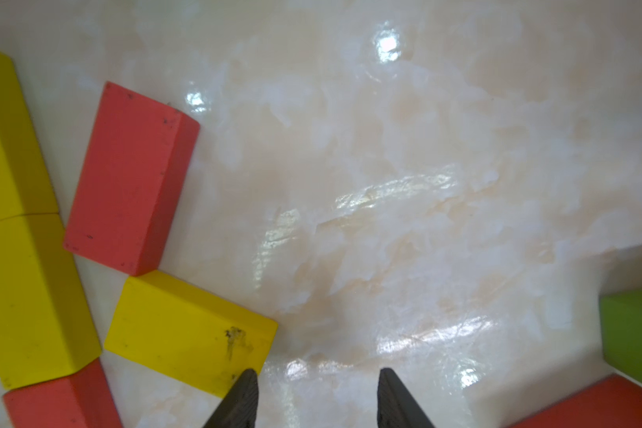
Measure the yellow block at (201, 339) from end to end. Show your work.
Actual size ≈ 6.1 cm
Edges: (118, 304), (262, 365)
Size in the image = √((262 − 118)² + (365 − 304)²) = 156 px
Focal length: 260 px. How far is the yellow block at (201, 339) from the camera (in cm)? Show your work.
Depth = focal length × actual size ÷ size in the image = 260 × 6.1 ÷ 156 = 10.2 cm
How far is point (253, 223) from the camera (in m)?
0.113
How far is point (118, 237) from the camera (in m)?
0.100
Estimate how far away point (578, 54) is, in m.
0.105
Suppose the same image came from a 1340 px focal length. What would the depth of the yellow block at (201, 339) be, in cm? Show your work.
Depth = focal length × actual size ÷ size in the image = 1340 × 6.1 ÷ 156 = 52.4 cm
